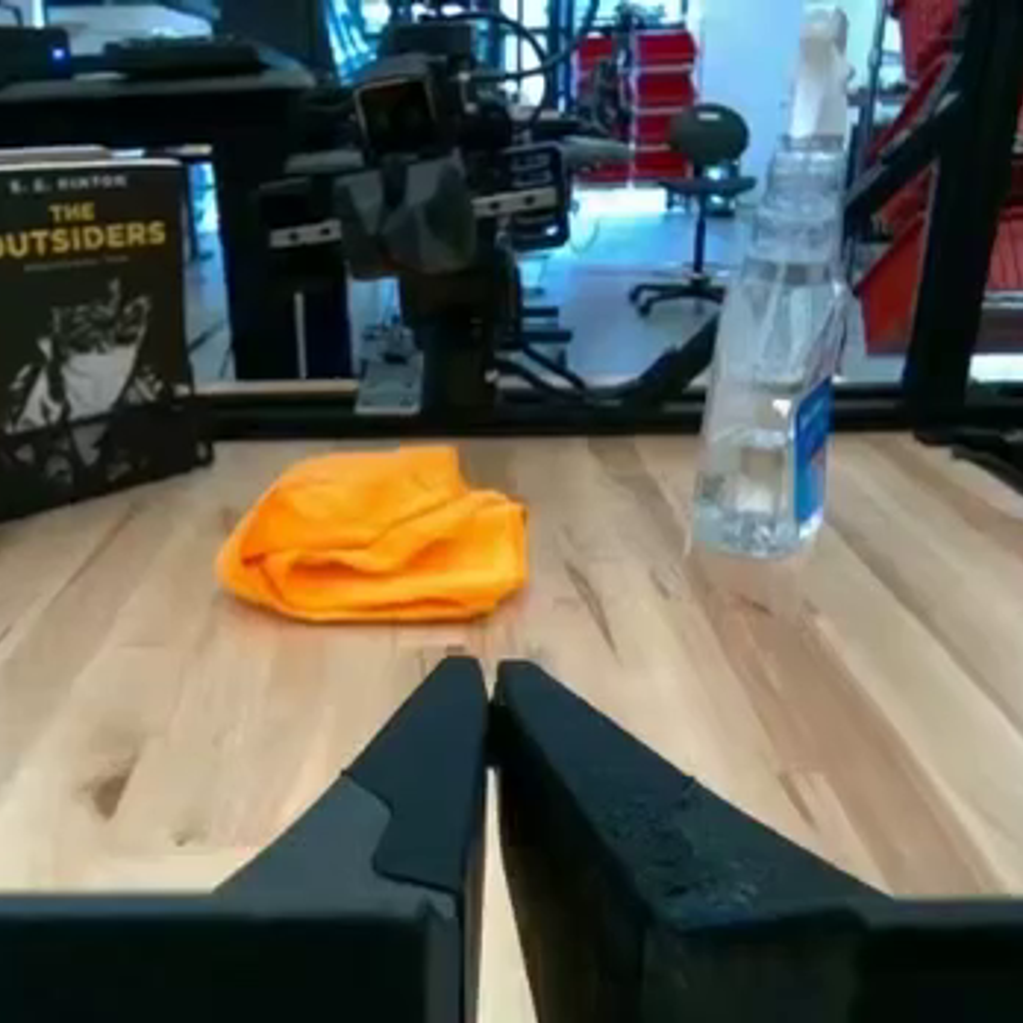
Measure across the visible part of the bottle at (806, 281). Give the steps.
Physical span ≈ 5.5 cm
Edges: (734, 270), (851, 289)
Apparent span = √((851 − 734)² + (289 − 270)²) = 119 px
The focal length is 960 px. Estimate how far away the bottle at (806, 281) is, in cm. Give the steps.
Distance from the camera = focal length × physical span / apparent span = 960 × 5.5 / 119 = 44.4 cm
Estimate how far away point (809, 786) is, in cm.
35.4
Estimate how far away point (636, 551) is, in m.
0.54
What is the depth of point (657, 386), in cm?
73.4
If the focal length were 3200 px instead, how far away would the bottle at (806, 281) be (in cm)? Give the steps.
Distance from the camera = focal length × physical span / apparent span = 3200 × 5.5 / 119 = 147.9 cm
